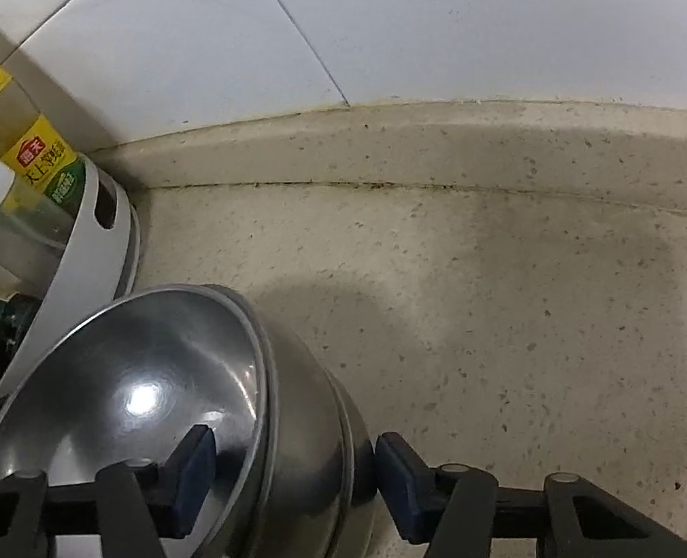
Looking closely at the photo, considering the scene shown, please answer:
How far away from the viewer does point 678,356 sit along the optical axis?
0.152 meters

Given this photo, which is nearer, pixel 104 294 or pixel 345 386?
pixel 345 386

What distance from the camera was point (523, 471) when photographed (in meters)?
0.157

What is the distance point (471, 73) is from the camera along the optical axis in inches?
7.75

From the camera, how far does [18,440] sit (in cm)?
13.0

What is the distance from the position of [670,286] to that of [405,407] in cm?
11.7

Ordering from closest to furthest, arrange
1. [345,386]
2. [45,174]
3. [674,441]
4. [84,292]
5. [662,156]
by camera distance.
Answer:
1. [674,441]
2. [662,156]
3. [345,386]
4. [84,292]
5. [45,174]

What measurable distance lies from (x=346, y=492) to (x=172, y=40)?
0.813 feet

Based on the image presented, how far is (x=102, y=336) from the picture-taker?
0.485 feet

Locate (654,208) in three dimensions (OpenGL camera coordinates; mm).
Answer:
(132, 32, -185)

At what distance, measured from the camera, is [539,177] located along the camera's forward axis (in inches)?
8.22

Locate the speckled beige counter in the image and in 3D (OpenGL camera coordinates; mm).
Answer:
[528, 288], at (75, -3, -196)

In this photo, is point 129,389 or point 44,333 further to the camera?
point 44,333

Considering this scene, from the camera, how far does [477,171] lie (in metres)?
0.226

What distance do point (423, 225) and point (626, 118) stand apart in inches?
4.27

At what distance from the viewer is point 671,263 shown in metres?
0.170

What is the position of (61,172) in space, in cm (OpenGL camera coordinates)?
(-19.9, 8.1, -31.8)

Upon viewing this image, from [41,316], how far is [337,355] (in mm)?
174
